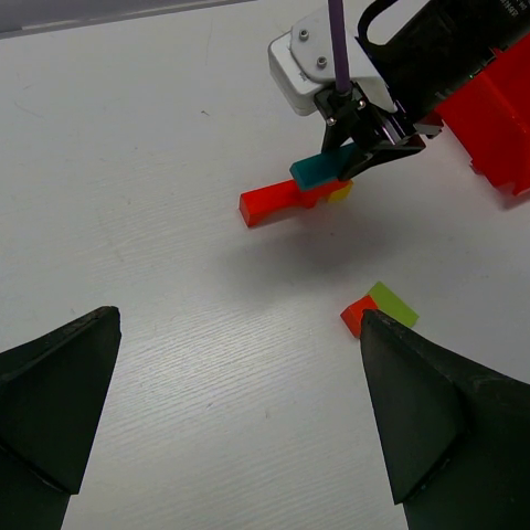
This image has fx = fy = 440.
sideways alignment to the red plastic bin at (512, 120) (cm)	26.2 right
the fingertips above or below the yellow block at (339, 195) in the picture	below
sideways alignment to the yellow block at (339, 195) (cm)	9.2 right
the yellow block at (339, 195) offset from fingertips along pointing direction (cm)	26.1
